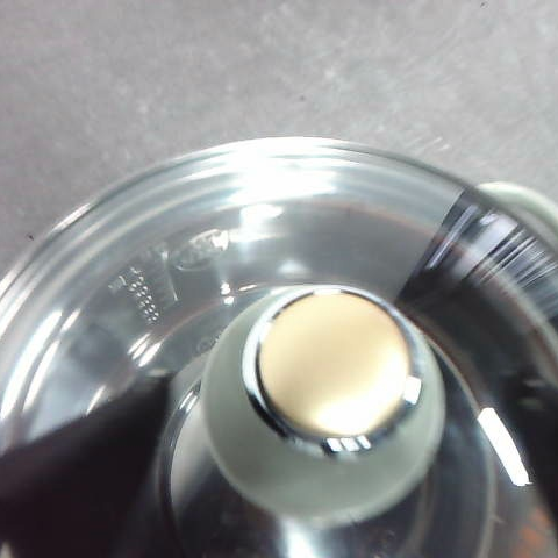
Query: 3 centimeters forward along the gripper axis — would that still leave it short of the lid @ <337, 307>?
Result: no
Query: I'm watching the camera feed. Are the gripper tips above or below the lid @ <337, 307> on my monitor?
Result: below
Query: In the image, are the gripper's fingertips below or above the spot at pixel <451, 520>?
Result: above
